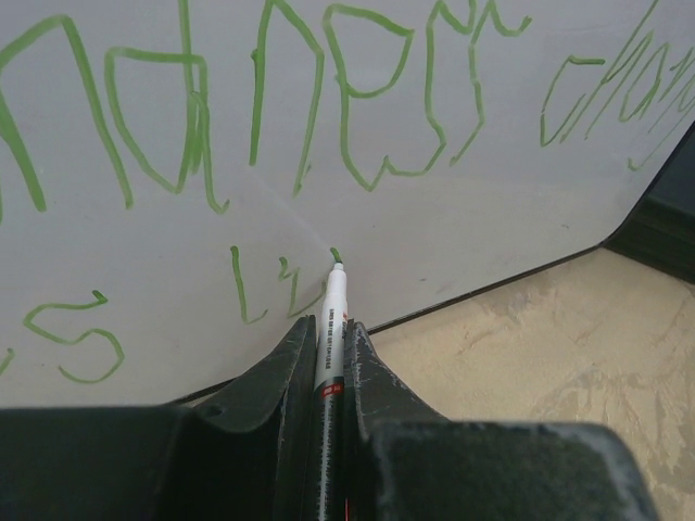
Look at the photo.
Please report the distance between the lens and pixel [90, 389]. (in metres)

0.173 metres

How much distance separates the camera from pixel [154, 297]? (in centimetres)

15.4 centimetres

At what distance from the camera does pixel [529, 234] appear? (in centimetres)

25.6 centimetres

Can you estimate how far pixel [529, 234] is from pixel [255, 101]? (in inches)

7.6 inches

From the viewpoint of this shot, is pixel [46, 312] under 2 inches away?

no

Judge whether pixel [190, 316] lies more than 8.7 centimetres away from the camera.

yes

